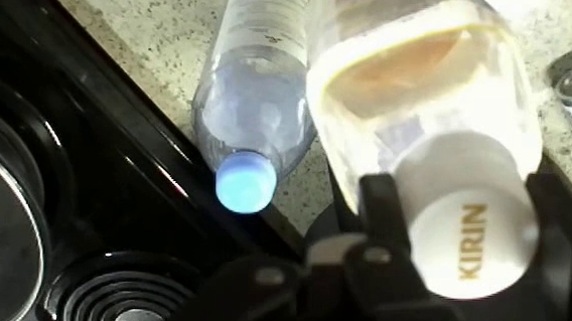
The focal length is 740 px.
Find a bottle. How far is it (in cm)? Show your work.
Pixel: (420, 98)
Edges: (324, 146), (525, 75)
Apparent span = √((525 − 324)² + (146 − 75)²) = 213 px
Physical span ≈ 5.7 cm
Distance from the camera = focal length × physical span / apparent span = 740 × 5.7 / 213 = 19.8 cm
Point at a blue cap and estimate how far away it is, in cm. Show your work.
Pixel: (245, 170)
Edges: (246, 151), (246, 212)
Apparent span = 212 − 151 = 61 px
Physical span ≈ 3.3 cm
Distance from the camera = focal length × physical span / apparent span = 740 × 3.3 / 61 = 40.0 cm
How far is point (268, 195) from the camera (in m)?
0.399
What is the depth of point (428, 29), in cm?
19.9
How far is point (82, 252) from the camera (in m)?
0.682
